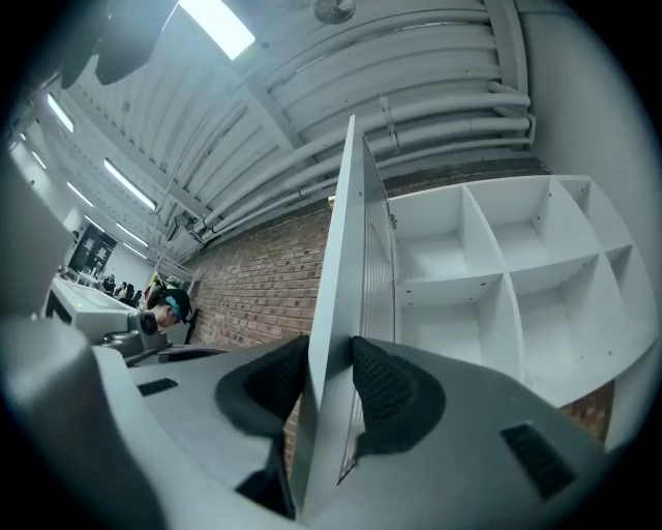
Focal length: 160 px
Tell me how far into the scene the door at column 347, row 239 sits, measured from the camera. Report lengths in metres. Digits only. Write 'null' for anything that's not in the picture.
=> 0.122
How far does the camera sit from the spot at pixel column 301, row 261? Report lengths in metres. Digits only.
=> 1.021
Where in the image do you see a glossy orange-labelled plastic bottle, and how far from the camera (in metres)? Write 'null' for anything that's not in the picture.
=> null
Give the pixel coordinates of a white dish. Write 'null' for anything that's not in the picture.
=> null
